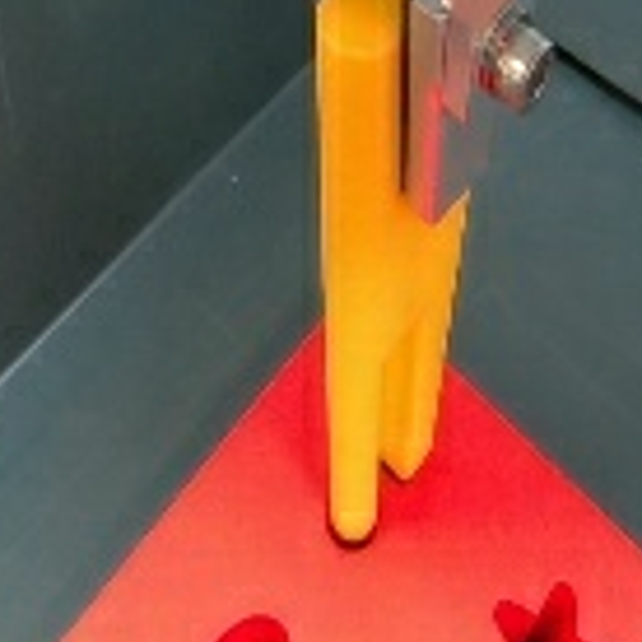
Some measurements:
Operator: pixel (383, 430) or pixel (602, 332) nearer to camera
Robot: pixel (383, 430)
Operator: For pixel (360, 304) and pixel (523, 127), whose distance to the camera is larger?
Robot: pixel (523, 127)
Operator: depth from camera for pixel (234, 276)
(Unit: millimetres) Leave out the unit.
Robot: 340
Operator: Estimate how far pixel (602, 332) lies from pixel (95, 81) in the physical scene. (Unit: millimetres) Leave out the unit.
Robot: 238
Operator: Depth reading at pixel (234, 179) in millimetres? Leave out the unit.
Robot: 365
